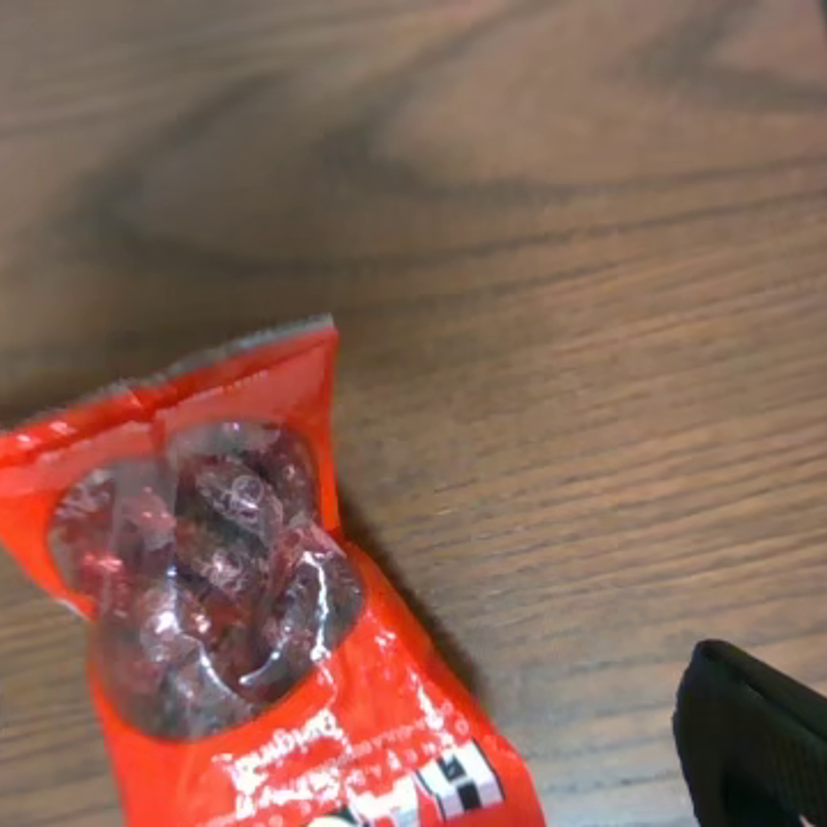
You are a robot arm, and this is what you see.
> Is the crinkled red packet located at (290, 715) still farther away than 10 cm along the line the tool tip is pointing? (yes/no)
No.
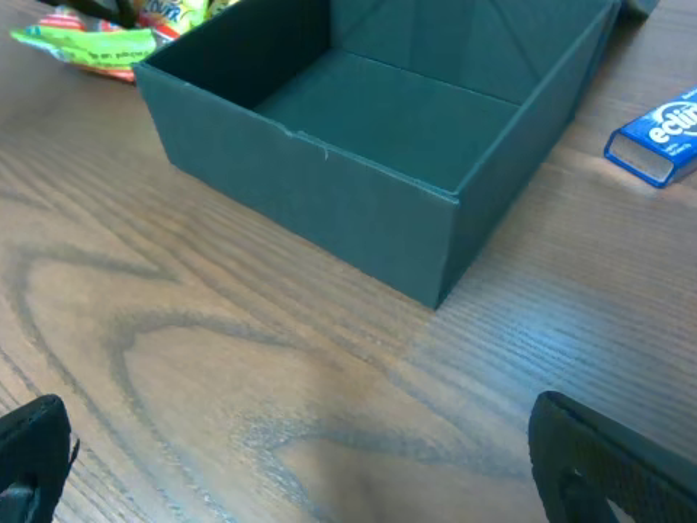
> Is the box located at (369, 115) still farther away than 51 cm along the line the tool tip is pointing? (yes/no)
No.
